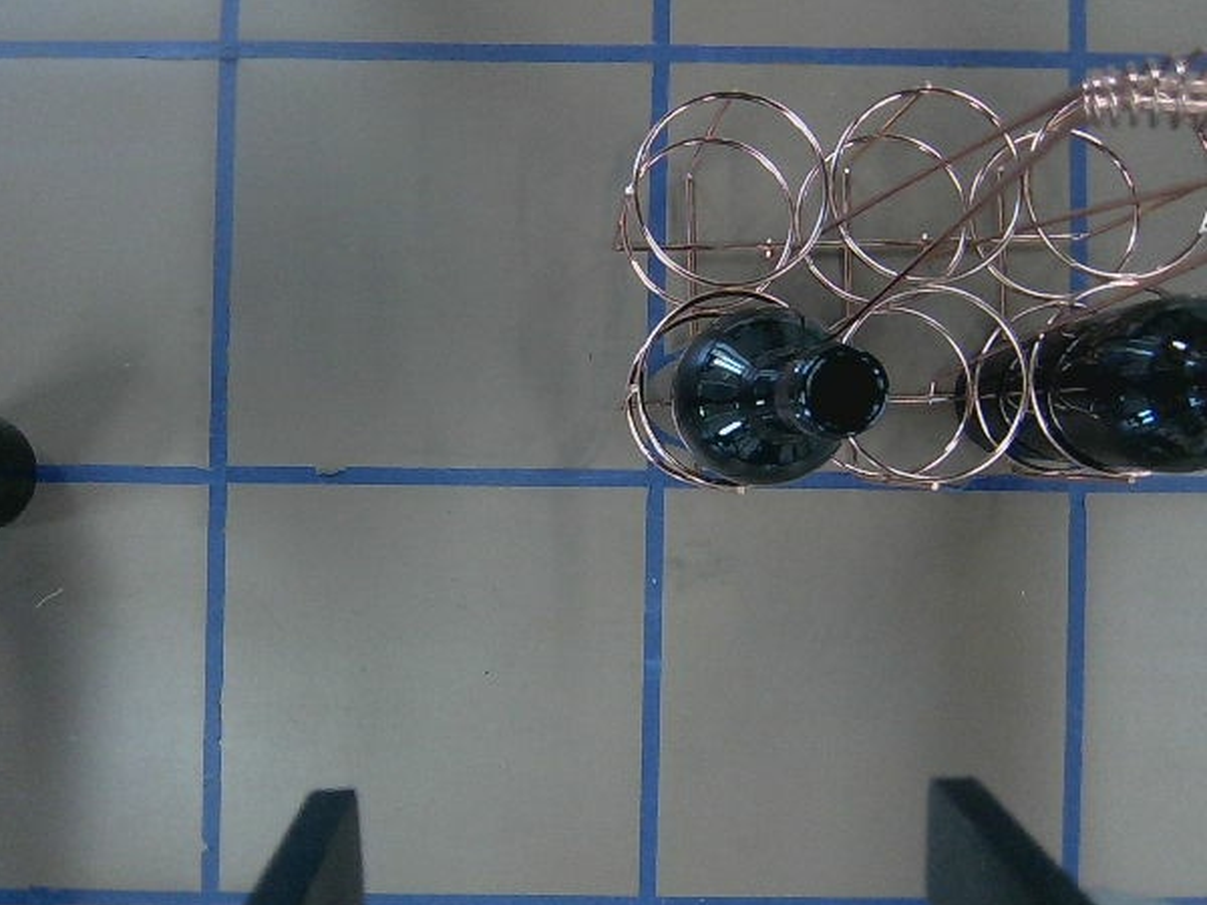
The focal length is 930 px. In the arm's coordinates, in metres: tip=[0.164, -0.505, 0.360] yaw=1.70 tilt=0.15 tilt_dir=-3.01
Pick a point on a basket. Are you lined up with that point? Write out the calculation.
Basket: at (886, 202)
Going straight down, the gripper lands at: (593, 603)
Gap right in the picture ≈ 0.169 m
Gap up in the picture ≈ 0.223 m
Picture right, in the arm's axes = (cos(yaw), sin(yaw)) = (cos(1.70), sin(1.70)) = (-0.129, 0.992)
Picture up, in the arm's axes = (-sin(yaw), cos(yaw)) = (-0.992, -0.129)
Move = gap right × picture right + gap up × picture up = 0.169 × (-0.129, 0.992) + 0.223 × (-0.992, -0.129) = (-0.243, 0.139) m
Goal = tip + move = (0.164, -0.505) + (-0.243, 0.139) = (-0.079, -0.366) m
Length of the move = √((-0.243)² + 0.139²) = 0.280 m
Lined up (within 0.02 m)? 0.280 ≥ 0.02, so no
